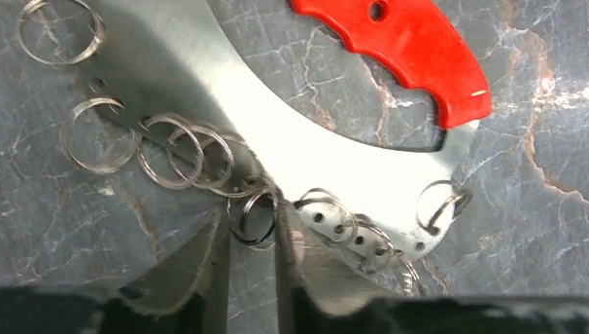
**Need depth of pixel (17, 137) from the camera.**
about 126 mm

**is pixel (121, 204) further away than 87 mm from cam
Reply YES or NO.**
YES

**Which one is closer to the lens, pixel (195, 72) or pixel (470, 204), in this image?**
pixel (195, 72)

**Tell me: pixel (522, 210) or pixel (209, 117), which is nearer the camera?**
pixel (209, 117)

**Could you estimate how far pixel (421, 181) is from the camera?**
about 167 mm

